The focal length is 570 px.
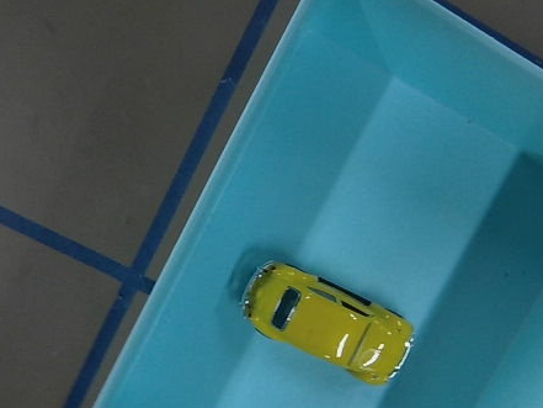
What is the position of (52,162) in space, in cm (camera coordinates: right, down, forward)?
(-13.4, -2.5, 35.0)

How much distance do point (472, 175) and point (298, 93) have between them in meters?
0.123

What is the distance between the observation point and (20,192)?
350mm

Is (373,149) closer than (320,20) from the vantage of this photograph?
No

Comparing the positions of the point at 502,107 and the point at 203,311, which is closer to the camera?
the point at 502,107

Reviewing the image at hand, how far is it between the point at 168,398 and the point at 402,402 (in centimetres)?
15.6

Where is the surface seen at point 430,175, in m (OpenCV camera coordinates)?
(0.101, -0.018, 0.367)

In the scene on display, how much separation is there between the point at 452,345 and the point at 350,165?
0.455ft

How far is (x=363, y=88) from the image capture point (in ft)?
1.177

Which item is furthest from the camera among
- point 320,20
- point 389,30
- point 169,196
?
point 169,196

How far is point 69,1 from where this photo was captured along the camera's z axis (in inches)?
13.45

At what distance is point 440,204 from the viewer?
369mm

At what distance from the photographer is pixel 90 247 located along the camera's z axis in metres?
0.357

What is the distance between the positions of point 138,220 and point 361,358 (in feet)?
0.529

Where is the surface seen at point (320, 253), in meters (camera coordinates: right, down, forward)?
(0.032, 0.032, 0.367)

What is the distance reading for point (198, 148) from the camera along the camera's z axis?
356mm

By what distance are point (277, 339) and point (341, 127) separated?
5.37 inches

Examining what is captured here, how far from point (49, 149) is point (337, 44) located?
7.32 inches

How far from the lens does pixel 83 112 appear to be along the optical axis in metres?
0.348

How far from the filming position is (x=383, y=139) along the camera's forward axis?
0.363m

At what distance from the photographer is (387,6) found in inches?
10.96

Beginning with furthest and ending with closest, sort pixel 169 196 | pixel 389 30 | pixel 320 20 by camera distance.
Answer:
pixel 169 196 → pixel 320 20 → pixel 389 30

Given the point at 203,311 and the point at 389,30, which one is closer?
the point at 389,30
